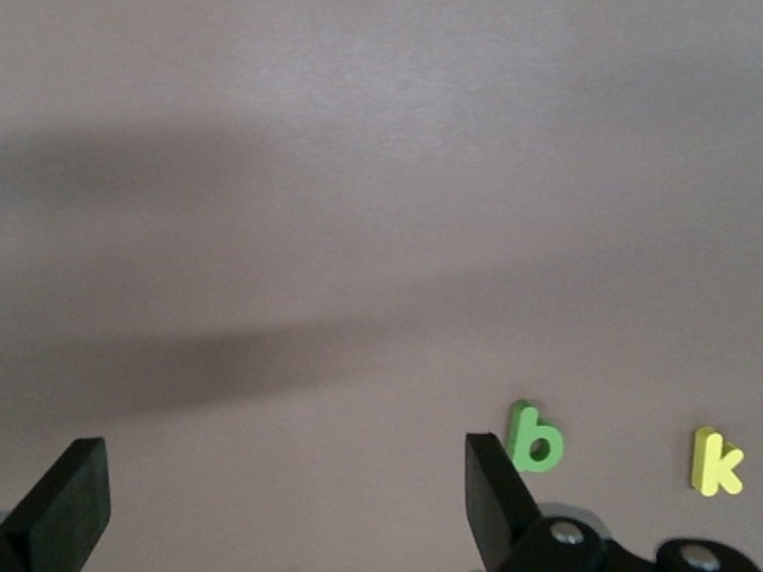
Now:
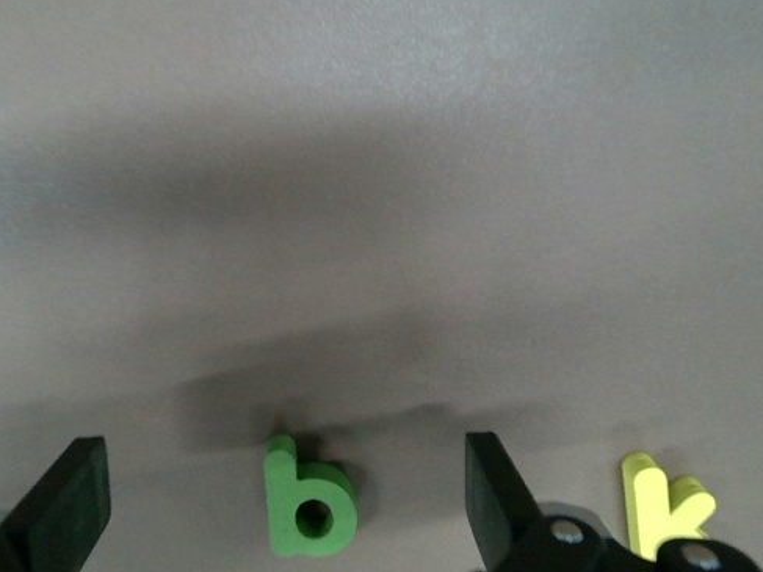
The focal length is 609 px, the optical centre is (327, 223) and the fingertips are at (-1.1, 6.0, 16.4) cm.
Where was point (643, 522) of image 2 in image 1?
[705, 466]
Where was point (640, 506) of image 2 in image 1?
[706, 455]
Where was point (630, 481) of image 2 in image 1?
[702, 441]
